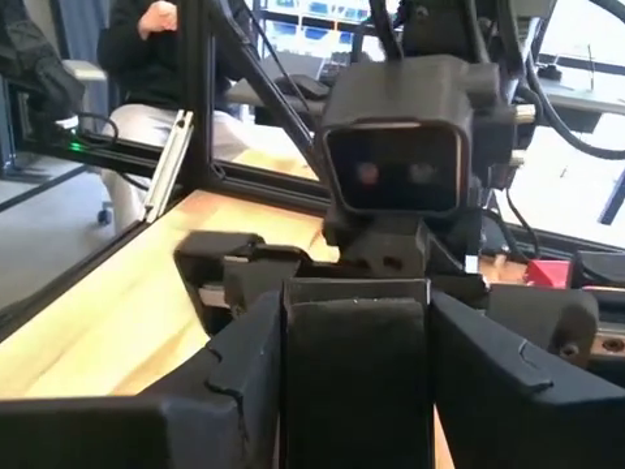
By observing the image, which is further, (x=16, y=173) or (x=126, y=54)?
(x=16, y=173)

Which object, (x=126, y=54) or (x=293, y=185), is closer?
(x=293, y=185)

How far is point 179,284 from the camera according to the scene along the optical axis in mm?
421

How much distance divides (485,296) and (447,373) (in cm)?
6.4

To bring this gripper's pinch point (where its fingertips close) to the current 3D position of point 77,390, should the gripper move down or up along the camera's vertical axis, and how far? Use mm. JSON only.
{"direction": "down", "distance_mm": 95}

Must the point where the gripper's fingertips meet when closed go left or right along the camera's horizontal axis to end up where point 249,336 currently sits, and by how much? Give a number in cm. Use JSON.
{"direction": "left", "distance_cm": 2.3}

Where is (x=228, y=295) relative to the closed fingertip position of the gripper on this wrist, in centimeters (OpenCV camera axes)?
(-4.5, 0.5, 5.6)

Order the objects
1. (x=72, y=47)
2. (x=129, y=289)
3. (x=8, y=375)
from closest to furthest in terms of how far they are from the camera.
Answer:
(x=8, y=375), (x=129, y=289), (x=72, y=47)

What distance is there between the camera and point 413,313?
0.305ft

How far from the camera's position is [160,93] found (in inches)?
57.75

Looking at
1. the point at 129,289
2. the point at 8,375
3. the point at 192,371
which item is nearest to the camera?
the point at 192,371

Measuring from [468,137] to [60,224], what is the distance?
2229 mm

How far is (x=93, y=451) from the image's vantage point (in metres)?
0.04

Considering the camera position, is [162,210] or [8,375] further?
[162,210]

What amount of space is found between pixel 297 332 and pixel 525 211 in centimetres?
64.9

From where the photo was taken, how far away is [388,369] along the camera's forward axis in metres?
0.09

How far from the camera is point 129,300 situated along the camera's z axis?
393 mm

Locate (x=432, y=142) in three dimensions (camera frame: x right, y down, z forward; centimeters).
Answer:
(3.9, -3.0, 13.5)

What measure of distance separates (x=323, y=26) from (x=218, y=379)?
3.43 metres

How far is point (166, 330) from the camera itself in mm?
366

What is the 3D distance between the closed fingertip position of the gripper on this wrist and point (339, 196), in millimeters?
63

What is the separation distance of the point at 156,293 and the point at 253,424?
36.5 centimetres

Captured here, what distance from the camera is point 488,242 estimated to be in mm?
540

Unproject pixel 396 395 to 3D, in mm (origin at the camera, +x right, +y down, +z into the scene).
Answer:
(18, 35, 92)

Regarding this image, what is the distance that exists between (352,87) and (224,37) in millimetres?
412

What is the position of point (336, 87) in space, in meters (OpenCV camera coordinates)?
(0.009, -0.053, 0.151)

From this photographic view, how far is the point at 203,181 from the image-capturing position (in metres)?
0.59
